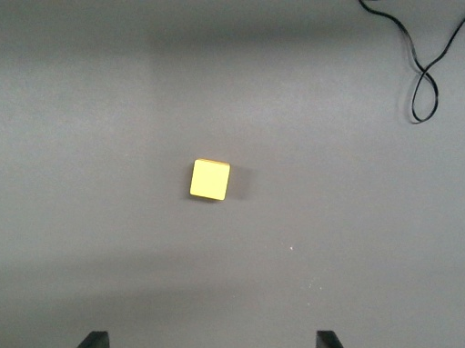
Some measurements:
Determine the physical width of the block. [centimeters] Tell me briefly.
roughly 5.0 cm

